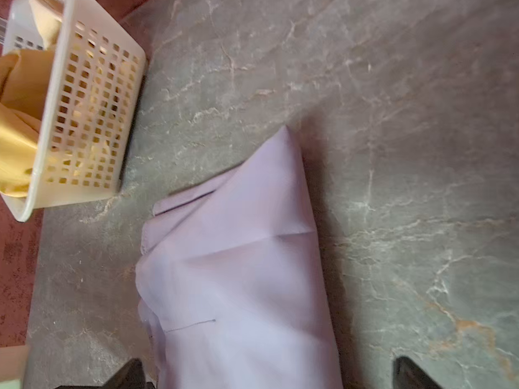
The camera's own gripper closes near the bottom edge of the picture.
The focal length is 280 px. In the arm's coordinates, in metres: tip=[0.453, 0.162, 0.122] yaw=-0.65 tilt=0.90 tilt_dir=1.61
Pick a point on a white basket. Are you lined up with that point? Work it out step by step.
White basket: at (100, 59)
Going straight down, the gripper lands at: (371, 332)
Error right in the picture ≈ -0.265 m
Error up in the picture ≈ 0.258 m
Picture right, in the arm's axes = (cos(yaw), sin(yaw)) = (cos(-0.65), sin(-0.65)) = (0.796, -0.605)
Picture up, in the arm's axes = (-sin(yaw), cos(yaw)) = (0.605, 0.796)
Move = error right × picture right + error up × picture up = -0.265 × (0.796, -0.605) + 0.258 × (0.605, 0.796) = (-0.055, 0.366) m
New position = tip + move = (0.453, 0.162) + (-0.055, 0.366) = (0.398, 0.528) m
Length of the move = √((-0.055)² + 0.366²) = 0.370 m
Lined up (within 0.02 m)? 0.370 ≥ 0.02, so no
